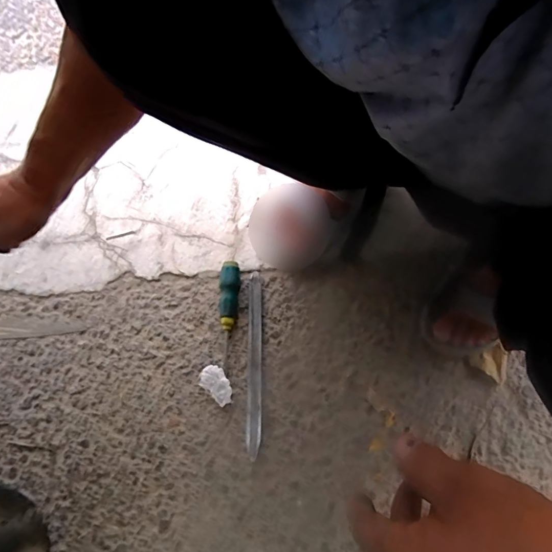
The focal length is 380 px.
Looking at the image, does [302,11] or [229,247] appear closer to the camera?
[302,11]

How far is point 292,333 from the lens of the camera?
0.57 metres

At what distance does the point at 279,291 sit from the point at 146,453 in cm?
29.3

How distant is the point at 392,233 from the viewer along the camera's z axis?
56.3 cm

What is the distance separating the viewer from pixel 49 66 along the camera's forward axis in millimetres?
814

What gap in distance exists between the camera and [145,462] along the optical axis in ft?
1.74

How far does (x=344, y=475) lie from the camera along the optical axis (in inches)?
19.34

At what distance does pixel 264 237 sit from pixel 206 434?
300 mm

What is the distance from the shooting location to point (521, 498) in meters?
0.15

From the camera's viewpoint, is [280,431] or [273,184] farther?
[273,184]

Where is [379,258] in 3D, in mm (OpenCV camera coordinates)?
(163, -26, 570)

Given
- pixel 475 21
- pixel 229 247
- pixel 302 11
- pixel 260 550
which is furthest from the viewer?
pixel 229 247

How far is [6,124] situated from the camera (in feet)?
2.50

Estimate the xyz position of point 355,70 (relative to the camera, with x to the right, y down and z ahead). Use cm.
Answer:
(4.7, -11.5, 21.6)

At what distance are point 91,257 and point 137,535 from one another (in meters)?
0.41

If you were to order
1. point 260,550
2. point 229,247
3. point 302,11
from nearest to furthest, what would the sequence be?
point 302,11 < point 260,550 < point 229,247

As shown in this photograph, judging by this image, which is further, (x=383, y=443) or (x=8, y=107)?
(x=8, y=107)

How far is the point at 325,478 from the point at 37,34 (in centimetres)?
96.4

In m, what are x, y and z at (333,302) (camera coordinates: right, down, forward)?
(0.093, 0.043, 0.574)

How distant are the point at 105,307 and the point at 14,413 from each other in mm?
188

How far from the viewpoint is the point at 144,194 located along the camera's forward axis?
26.89 inches

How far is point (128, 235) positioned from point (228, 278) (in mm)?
195

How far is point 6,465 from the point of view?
556 millimetres
